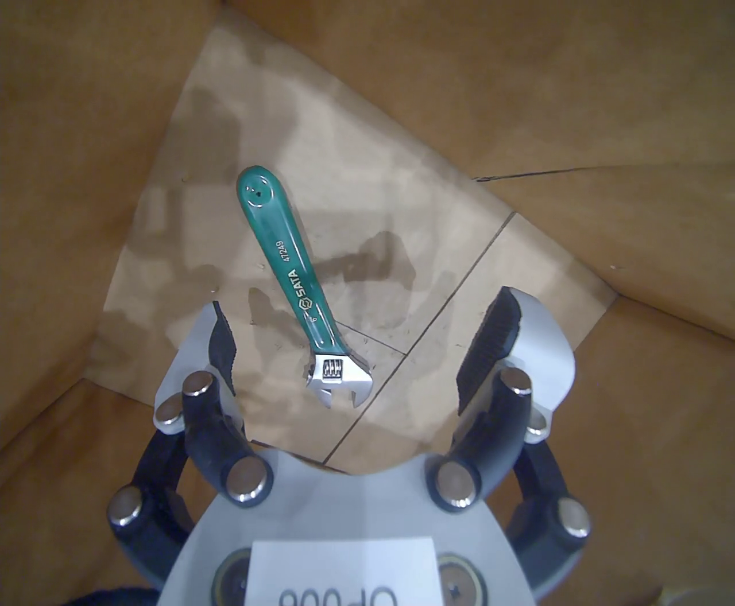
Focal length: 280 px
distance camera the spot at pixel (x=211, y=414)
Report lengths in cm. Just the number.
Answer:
7.4
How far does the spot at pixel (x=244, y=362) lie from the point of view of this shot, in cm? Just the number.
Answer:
17.3
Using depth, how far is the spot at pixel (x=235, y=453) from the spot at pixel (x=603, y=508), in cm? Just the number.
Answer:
18.9
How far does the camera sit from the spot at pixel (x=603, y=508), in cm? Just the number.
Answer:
13.0
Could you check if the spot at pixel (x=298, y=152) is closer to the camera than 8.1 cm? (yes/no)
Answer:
no
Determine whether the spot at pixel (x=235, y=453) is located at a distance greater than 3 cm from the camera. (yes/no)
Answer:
yes
